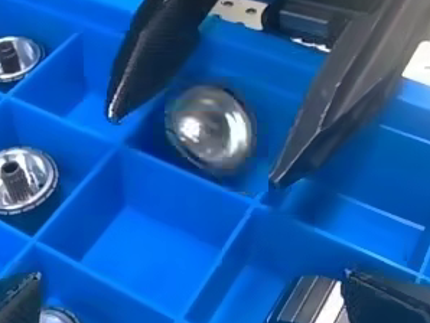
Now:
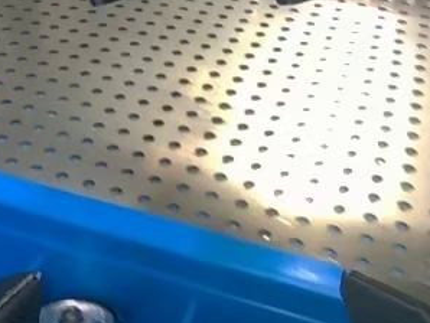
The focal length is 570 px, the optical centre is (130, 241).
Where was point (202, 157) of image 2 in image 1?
hidden
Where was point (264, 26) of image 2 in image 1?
out of view
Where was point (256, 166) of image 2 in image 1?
hidden
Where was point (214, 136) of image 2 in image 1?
hidden
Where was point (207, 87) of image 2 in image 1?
out of view
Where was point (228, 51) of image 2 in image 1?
out of view
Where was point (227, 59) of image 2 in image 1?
out of view
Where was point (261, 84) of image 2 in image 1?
out of view
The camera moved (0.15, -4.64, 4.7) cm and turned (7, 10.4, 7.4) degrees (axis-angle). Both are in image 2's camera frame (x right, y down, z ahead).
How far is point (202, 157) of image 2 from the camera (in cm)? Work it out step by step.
Match in image 1: hidden, so can't triangulate
Depth by eye ≈ 30.4 cm
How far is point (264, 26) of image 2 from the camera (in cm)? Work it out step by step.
Match in image 1: out of view, so can't triangulate
Depth by eye ≈ 39.8 cm
